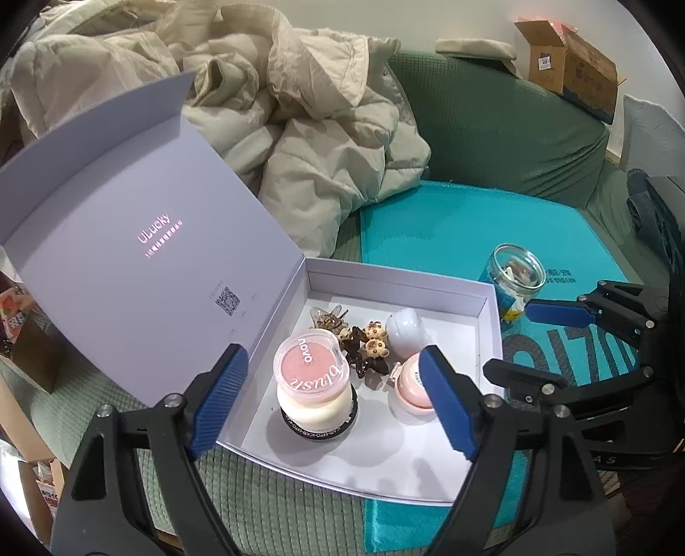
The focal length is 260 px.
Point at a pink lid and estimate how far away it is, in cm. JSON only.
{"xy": [310, 363], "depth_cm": 16.7}
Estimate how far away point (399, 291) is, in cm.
29.2
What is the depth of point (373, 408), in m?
0.221
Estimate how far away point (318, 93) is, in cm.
29.2
